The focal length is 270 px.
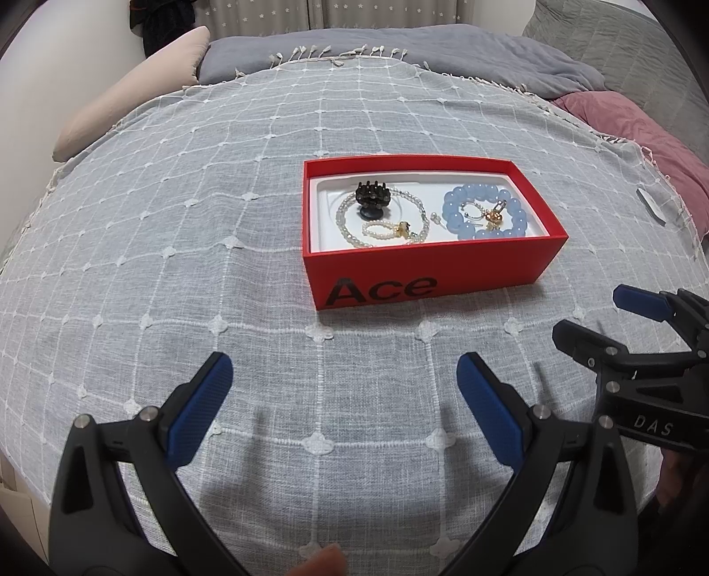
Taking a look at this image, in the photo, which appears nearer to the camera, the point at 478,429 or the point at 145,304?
the point at 478,429

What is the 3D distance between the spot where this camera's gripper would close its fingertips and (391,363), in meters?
0.04

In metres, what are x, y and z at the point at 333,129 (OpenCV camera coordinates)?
(-0.012, -0.200, 0.324)

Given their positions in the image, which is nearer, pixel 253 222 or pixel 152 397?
pixel 152 397

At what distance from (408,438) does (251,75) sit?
78.4cm

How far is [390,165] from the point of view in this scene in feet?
0.63

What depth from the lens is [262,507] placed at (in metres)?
0.11

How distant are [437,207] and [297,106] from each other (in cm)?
34.7

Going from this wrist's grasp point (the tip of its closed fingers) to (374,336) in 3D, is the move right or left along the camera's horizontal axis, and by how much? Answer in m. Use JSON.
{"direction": "right", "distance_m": 0.020}

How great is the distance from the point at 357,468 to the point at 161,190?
35.4 centimetres

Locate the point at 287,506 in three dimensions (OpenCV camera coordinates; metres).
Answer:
(-0.030, 0.125, 0.109)

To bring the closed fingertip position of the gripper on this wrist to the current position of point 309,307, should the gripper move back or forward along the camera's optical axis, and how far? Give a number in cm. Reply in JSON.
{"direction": "forward", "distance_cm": 5.0}

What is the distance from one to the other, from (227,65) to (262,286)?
2.570 feet

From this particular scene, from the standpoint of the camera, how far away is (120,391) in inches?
5.63

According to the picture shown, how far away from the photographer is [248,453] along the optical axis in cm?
12.8

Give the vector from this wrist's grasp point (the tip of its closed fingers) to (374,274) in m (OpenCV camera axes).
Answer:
(0.018, -0.038, 0.022)

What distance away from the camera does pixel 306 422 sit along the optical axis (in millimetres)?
139

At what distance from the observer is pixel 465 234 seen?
165 mm

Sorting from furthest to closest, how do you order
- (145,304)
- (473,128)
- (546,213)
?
(473,128) > (145,304) > (546,213)

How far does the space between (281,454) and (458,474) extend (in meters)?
0.10

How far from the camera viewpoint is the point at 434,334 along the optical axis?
6.52 inches

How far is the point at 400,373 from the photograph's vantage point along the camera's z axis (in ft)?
0.50

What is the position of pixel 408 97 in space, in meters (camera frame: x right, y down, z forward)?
(0.120, -0.334, 0.408)

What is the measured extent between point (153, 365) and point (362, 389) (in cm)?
14.9

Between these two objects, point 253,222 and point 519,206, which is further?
point 253,222

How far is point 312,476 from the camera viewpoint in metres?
0.12

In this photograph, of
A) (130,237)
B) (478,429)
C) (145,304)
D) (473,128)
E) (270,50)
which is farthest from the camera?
(270,50)
